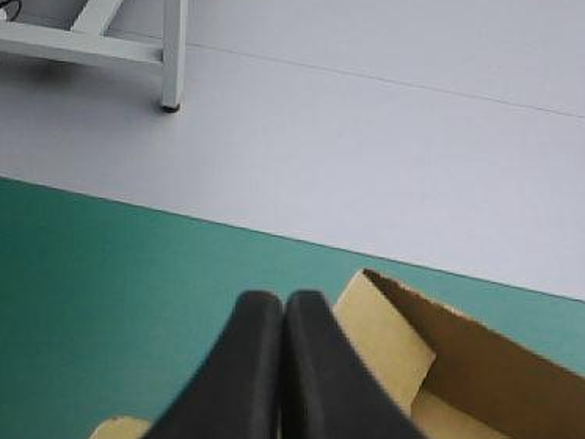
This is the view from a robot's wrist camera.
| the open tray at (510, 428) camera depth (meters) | 0.69 |
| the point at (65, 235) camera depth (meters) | 0.80 |
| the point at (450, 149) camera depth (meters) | 1.77 |
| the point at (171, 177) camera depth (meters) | 1.60 |
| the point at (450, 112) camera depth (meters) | 1.89 |
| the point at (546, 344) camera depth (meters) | 0.78 |
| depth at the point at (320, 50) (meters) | 2.03 |
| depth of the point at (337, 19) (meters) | 2.16 |
